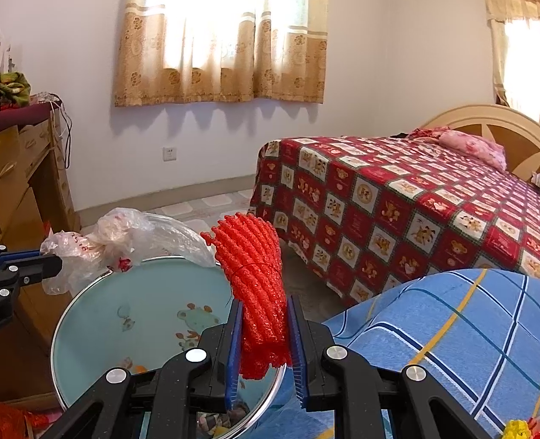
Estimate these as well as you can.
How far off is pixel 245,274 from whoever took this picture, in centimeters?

13.2 cm.

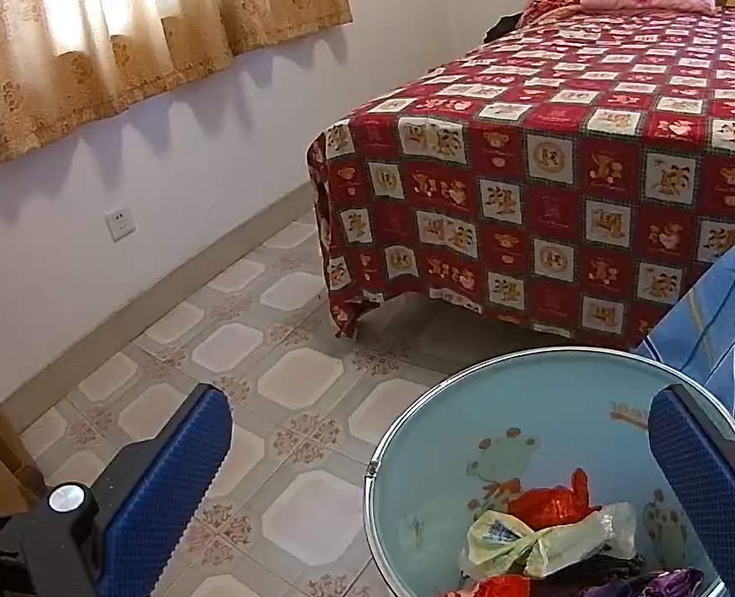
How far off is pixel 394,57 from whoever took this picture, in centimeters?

237.9 cm.

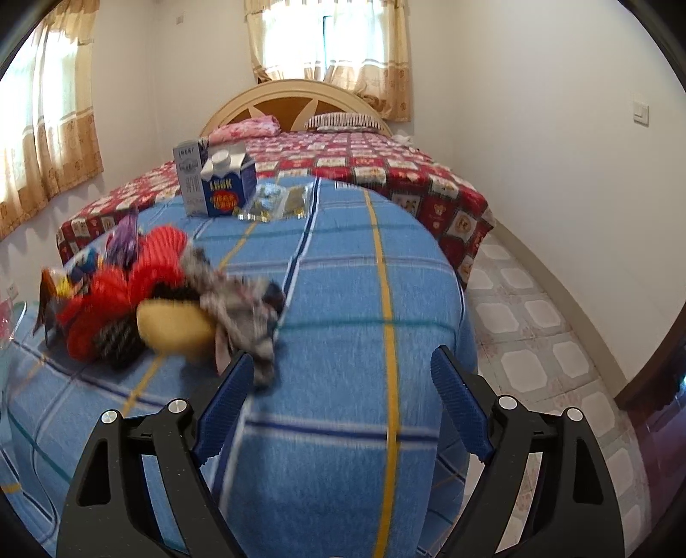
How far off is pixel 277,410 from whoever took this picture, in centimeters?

12.0 cm.

